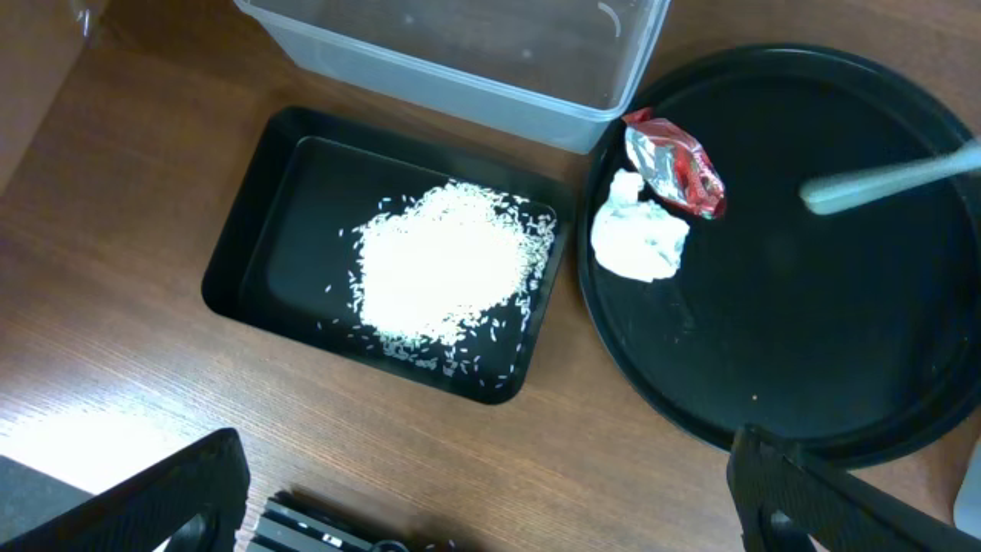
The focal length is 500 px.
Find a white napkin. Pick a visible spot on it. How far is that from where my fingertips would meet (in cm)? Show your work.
Where the fingertips would meet: pixel (486, 452), depth ≈ 9.5 cm
White napkin: pixel (638, 236), depth ≈ 40.1 cm
Ahead = object depth - fingertip depth = 40.1 - 9.5 = 30.6 cm
Right of the fingertips ≈ 11.9 cm
Down from the fingertips ≈ -6.6 cm
Distance = √(ahead² + right² + down²) = √(30.6² + 11.9² + (-6.6)²) = 33.5 cm
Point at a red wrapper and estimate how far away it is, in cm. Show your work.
Position in the image: (669, 155)
Opposite edges: (634, 114), (717, 217)
Span in the image = √((717 - 634)² + (217 - 114)²) = 132 px
Actual span ≈ 11.3 cm
Depth = focal length × actual span / span in the image = 500 × 11.3 / 132 = 42.8 cm
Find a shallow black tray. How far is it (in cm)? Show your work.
Position in the image: (331, 163)
Opposite edges: (234, 202), (545, 300)
Span in the image = √((545 - 234)² + (300 - 202)²) = 326 px
Actual span ≈ 27.3 cm
Depth = focal length × actual span / span in the image = 500 × 27.3 / 326 = 41.9 cm
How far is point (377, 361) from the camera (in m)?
0.417
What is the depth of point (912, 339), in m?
0.411
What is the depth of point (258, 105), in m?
0.463
